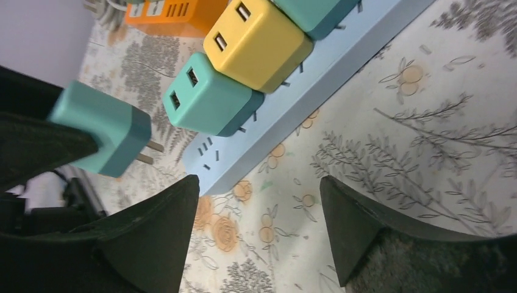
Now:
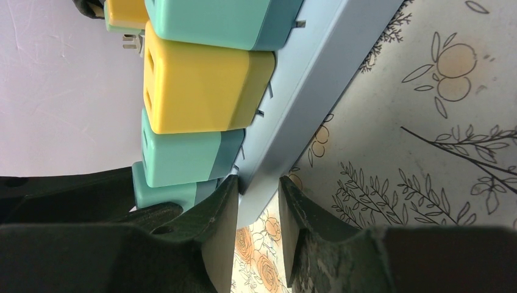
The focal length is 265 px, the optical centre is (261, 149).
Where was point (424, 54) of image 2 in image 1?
[394, 68]
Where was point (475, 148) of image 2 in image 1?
[415, 121]
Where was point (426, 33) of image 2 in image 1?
[397, 57]
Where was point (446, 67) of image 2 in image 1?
[407, 76]
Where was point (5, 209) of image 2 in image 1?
out of view
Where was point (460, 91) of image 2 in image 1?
[412, 90]
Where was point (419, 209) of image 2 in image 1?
[378, 158]
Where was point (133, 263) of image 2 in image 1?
on the gripper
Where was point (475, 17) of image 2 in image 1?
[424, 54]
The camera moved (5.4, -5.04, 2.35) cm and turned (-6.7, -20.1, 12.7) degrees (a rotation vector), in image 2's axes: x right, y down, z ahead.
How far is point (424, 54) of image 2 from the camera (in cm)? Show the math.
In image 1: (394, 68)
Lens distortion: small
Corrected for the turn = (394, 68) rotated by (6.7, 20.1, -12.7) degrees = (520, -48)
Parallax in y = -48 - 54 = -102 px
Pixels from centre = -48 - 149 = -197 px
Depth = (focal length * move down - pixels from centre * move ahead) / parallax = (265 * (-5.04) - (-197) * 2.35) / (-102) = (-1335.6 - (-462.95)) / (-102) = -872.65 / (-102) = 8.6 cm
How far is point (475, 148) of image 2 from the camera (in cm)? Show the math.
In image 1: (415, 121)
Lens distortion: small
Corrected for the turn = (415, 121) rotated by (6.7, 20.1, -12.7) degrees = (568, 14)
Parallax in y = 14 - 148 = -134 px
Pixels from centre = 14 - 149 = -135 px
Depth = (focal length * move down - pixels from centre * move ahead) / parallax = (265 * (-5.04) - (-135) * 2.35) / (-134) = (-1335.6 - (-317.25)) / (-134) = -1018.35 / (-134) = 7.6 cm
